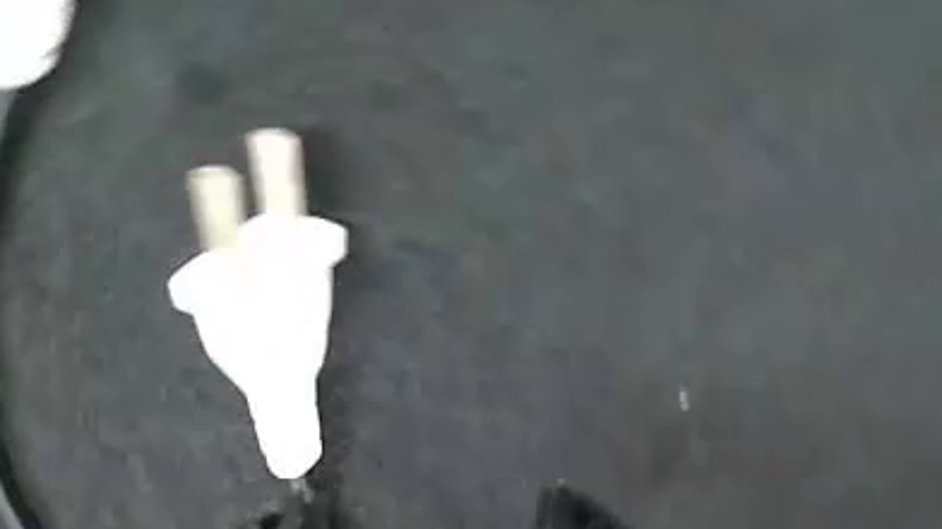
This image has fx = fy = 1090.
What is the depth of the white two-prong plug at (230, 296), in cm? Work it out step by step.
Real span ≈ 2.5 cm
Opposite edges: (169, 289), (331, 310)
Apparent span = √((331 - 169)² + (310 - 289)²) = 163 px
Depth = focal length × real span / apparent span = 1090 × 2.5 / 163 = 16.7 cm
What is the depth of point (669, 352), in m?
0.166
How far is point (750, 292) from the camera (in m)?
0.160
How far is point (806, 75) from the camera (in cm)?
14.5
